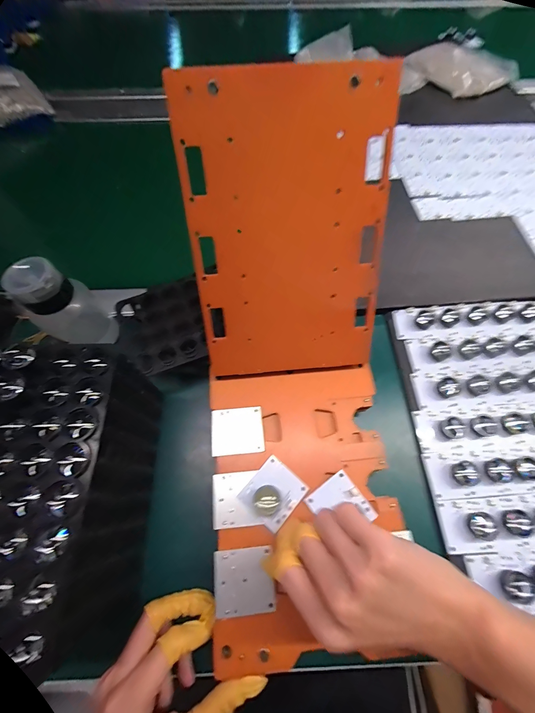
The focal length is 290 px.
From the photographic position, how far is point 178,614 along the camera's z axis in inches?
9.20

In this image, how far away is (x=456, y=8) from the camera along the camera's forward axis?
0.84 m

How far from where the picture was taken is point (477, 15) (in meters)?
0.83

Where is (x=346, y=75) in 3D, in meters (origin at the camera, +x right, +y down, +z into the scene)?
(0.054, -0.191, 0.198)

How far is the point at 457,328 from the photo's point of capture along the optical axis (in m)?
0.36

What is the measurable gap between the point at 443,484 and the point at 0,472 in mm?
367

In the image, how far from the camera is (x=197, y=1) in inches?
32.27

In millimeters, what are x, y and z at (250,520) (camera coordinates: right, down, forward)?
(-15, 143, 255)

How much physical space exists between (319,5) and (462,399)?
1.21 metres

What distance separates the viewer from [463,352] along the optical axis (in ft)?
1.12

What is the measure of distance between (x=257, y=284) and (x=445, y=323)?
0.25 m

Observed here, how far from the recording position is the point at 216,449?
279 millimetres

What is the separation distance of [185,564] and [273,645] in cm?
11.0

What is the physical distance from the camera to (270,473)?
0.880 feet

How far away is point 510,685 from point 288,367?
0.25 m

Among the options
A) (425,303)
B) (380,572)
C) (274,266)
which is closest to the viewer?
(380,572)

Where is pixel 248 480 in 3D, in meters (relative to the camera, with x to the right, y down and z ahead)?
(-0.017, 0.113, 0.266)

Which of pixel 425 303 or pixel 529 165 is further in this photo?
pixel 529 165

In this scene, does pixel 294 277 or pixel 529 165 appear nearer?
pixel 294 277

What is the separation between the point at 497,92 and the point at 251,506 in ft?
2.87

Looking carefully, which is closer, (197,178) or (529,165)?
(197,178)

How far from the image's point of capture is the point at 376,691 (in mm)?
390

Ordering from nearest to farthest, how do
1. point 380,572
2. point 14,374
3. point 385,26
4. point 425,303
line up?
point 380,572
point 14,374
point 425,303
point 385,26
